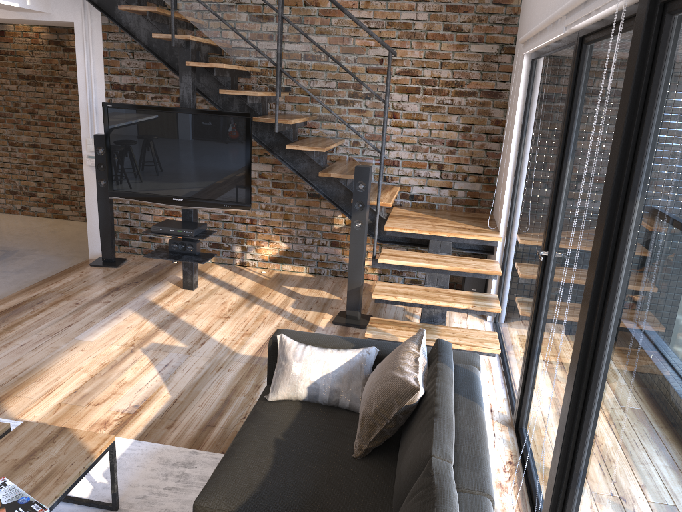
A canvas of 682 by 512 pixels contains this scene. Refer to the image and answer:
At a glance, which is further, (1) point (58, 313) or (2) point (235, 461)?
(1) point (58, 313)

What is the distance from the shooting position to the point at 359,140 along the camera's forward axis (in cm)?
430

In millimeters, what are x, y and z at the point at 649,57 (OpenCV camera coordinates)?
(890, -599, 1702)

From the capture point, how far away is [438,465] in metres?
1.74

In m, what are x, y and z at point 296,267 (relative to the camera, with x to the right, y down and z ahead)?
(-0.43, 0.02, 5.69)

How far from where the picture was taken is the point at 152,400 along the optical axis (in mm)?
3305

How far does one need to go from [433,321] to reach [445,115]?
1.92m

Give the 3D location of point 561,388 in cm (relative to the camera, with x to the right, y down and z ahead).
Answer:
(91, 51, 245)

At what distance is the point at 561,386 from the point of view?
2455mm

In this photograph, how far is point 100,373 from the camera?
3560 millimetres

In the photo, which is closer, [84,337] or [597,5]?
[597,5]

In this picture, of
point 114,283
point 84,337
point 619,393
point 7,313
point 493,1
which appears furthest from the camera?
point 114,283

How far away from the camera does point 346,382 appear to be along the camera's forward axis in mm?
2599

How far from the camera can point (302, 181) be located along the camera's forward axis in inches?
215

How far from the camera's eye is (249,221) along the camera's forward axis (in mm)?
5645

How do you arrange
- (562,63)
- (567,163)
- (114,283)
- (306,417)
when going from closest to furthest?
(306,417) → (567,163) → (562,63) → (114,283)

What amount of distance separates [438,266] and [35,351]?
9.04 ft

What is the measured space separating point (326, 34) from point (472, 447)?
312cm

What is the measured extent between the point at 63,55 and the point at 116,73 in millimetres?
2455

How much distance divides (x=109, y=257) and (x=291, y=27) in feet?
9.21

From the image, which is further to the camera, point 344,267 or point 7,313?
point 344,267

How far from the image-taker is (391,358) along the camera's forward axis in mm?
2445

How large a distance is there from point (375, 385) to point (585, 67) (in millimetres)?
1684
